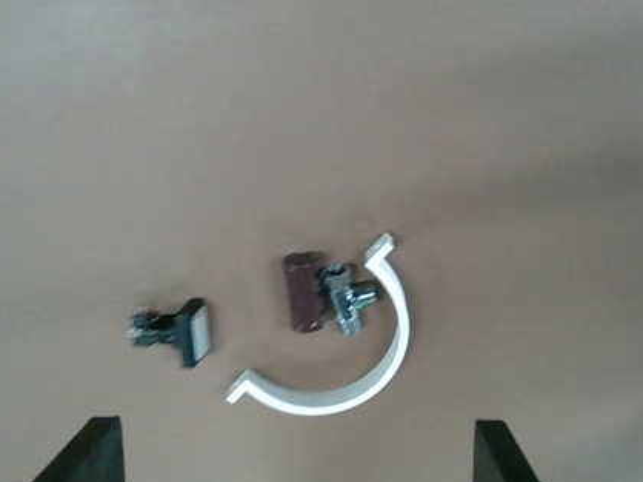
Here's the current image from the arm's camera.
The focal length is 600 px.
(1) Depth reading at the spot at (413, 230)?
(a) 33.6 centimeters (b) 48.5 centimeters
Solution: b
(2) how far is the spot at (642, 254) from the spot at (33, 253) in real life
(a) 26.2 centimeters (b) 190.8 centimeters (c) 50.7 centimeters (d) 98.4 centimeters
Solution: c
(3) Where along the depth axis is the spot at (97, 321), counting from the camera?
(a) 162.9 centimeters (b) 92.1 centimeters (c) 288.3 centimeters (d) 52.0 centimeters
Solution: d
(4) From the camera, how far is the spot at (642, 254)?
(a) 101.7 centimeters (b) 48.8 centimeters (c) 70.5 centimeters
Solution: b
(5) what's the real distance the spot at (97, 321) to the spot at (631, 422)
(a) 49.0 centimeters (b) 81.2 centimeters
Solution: a
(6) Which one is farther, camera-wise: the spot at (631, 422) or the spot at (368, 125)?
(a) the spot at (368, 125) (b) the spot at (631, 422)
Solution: b
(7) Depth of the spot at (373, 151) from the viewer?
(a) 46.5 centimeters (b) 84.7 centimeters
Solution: a
